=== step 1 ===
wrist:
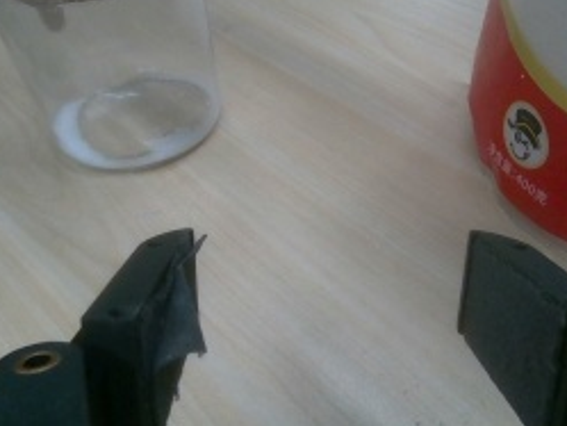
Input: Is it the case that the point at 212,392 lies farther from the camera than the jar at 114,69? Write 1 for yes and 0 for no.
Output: 0
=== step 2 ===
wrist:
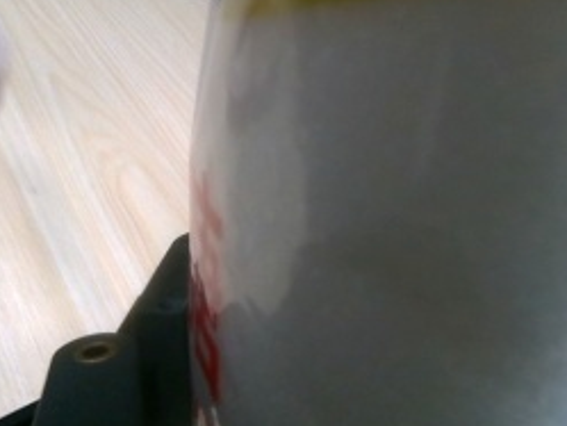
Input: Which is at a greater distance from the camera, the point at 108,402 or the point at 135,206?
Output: point at 135,206
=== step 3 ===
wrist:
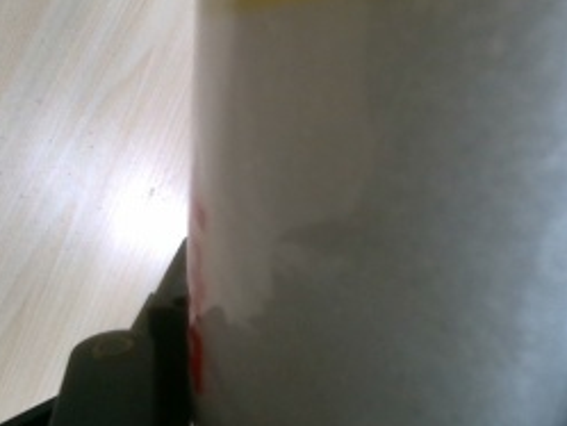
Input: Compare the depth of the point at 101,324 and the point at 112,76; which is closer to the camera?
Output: point at 112,76
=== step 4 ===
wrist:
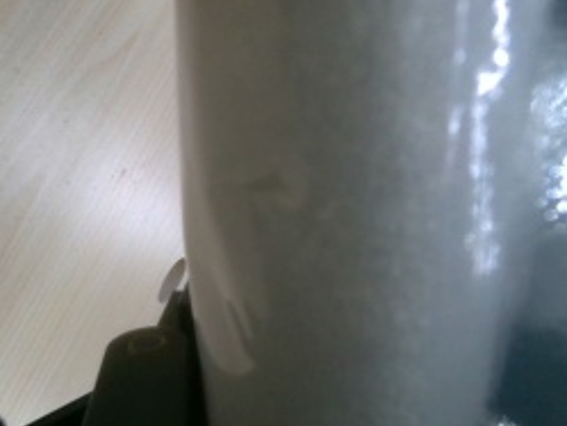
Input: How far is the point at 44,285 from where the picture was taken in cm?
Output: 28.4
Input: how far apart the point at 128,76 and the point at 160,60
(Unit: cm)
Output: 2.9
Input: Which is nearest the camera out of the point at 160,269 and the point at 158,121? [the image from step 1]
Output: point at 160,269
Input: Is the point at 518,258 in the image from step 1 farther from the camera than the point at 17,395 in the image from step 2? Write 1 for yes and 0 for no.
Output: 0
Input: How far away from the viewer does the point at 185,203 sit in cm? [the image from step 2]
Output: 29.1
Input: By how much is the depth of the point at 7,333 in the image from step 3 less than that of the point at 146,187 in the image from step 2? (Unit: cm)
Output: 5.8
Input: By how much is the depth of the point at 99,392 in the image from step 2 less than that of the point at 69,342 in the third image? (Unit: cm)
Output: 21.1
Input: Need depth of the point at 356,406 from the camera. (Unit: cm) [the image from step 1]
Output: 14.3
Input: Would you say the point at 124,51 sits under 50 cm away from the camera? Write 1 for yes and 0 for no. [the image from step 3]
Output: 1
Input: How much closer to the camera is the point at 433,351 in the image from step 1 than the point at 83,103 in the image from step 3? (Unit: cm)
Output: 6.7
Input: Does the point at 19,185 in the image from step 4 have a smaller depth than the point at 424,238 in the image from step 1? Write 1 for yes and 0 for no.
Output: 0
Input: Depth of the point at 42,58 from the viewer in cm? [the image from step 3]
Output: 19.2
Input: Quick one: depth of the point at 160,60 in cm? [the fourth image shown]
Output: 29.2
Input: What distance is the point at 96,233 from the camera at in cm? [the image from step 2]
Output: 23.5
